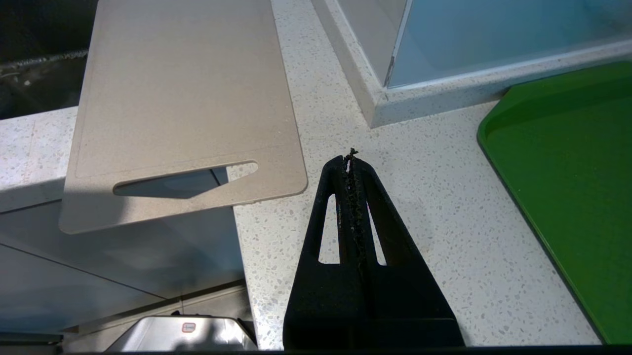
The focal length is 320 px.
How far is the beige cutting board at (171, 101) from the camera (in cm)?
37.4
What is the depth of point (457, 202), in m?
0.32
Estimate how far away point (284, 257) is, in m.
0.30
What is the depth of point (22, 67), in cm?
71.3
